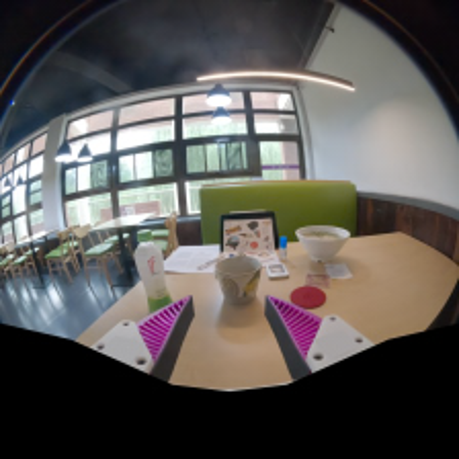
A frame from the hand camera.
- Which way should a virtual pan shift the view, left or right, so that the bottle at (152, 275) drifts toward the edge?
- Right.
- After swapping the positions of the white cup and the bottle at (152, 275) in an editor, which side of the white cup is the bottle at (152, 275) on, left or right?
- Right.
